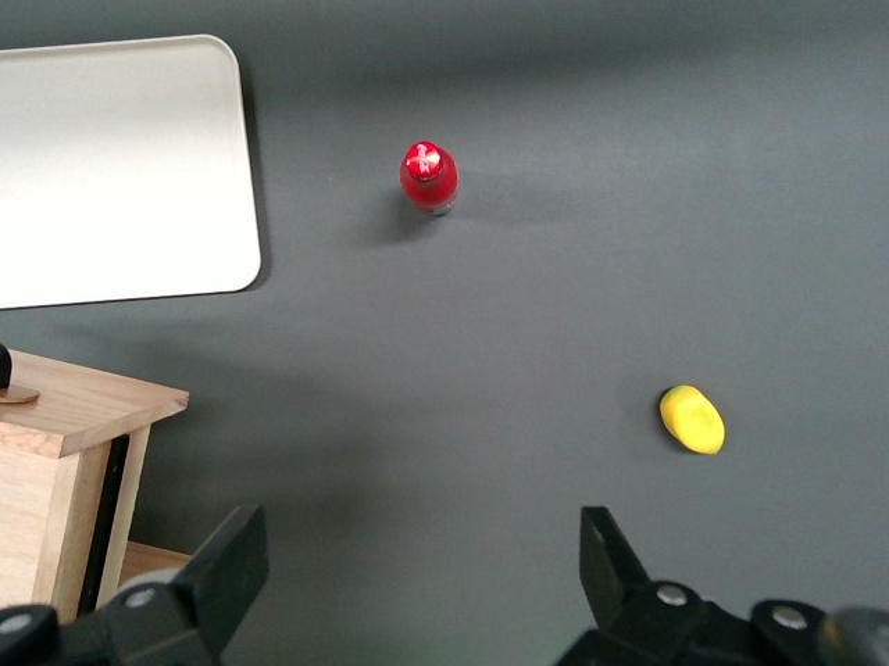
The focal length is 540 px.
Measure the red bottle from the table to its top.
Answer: It's 19.4 centimeters tall.
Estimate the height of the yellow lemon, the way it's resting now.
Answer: It stands 4.0 centimeters high.
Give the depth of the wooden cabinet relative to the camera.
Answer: Depth: 34.6 centimeters.
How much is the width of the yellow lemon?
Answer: About 5.1 centimeters, judging by the image.
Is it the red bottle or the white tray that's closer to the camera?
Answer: Should be the red bottle.
